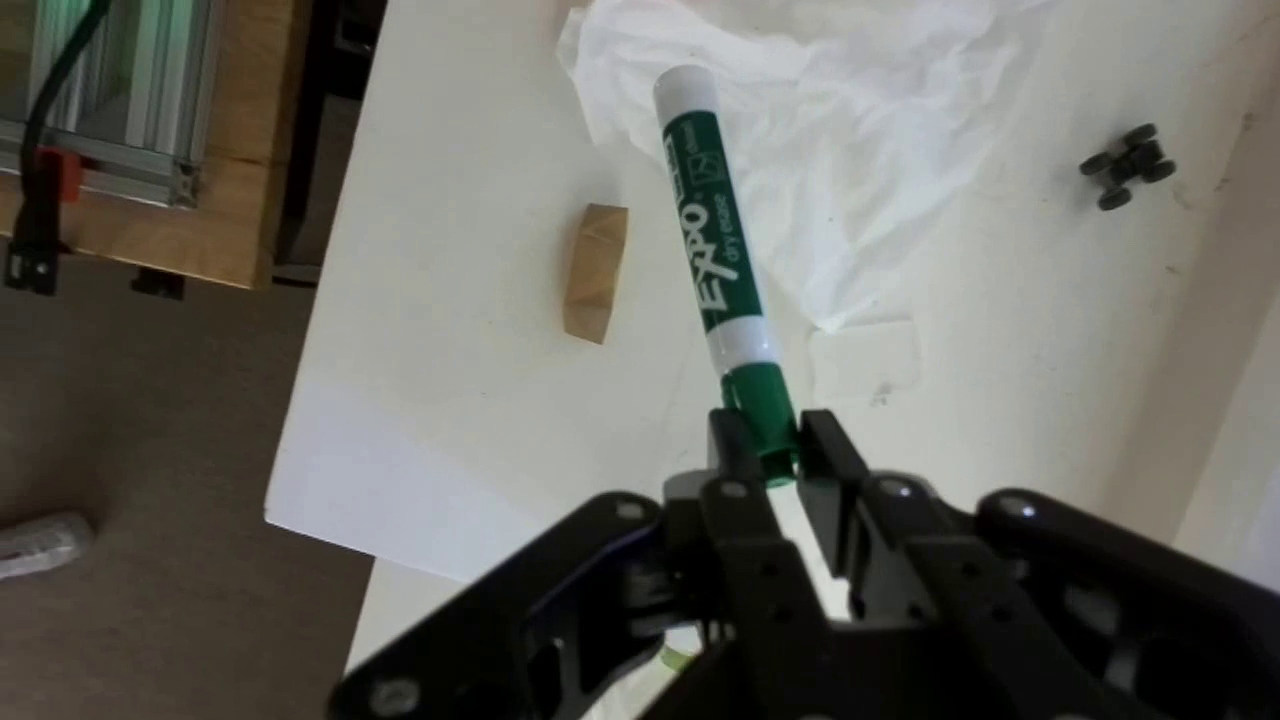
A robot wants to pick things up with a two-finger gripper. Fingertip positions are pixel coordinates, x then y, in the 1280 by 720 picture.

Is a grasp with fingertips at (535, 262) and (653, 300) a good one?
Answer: Yes

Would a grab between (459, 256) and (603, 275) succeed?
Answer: No

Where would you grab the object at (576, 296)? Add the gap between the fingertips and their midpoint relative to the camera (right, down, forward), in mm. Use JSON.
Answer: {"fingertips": [[551, 263], [641, 283]], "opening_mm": 44, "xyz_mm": [-22, -43, 349]}

